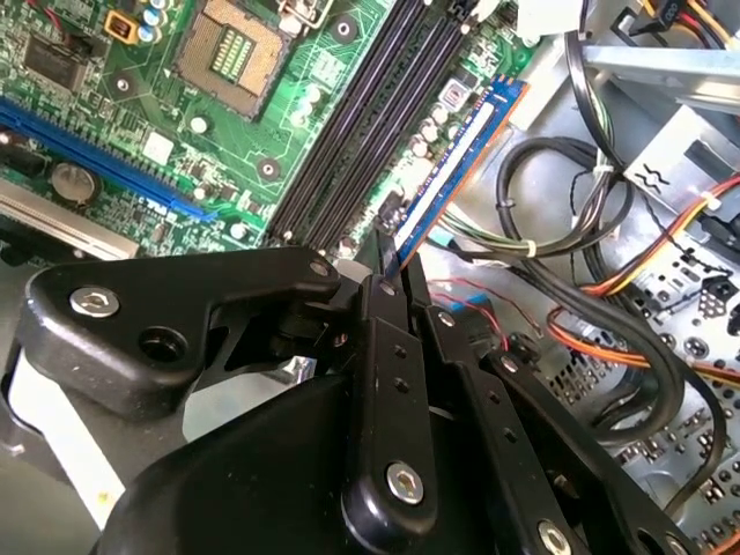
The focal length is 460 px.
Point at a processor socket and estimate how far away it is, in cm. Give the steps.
Pixel: (235, 50)
Endpoints: (189, 33), (275, 79)
Apparent size = √((275 − 189)² + (79 − 33)²) = 98 px
Real size ≈ 4.1 cm
Distance = focal length × real size ÷ apparent size = 460 × 4.1 ÷ 98 = 19.2 cm
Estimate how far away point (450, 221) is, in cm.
20.4
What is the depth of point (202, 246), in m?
0.252
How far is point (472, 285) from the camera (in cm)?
27.8
